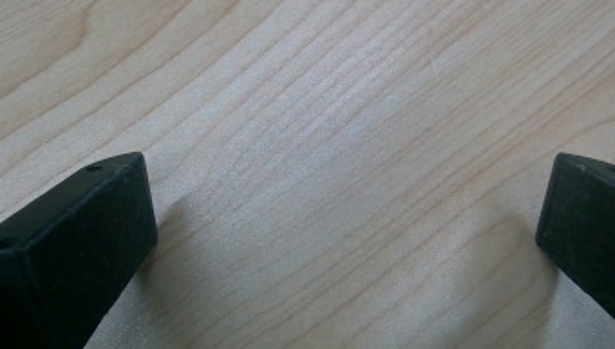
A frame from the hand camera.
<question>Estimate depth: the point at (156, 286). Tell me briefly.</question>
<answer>Maybe 0.093 m.</answer>
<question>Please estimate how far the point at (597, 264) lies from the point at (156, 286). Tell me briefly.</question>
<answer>Around 0.092 m.</answer>
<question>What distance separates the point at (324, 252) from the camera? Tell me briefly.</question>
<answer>It's 0.095 m away.</answer>
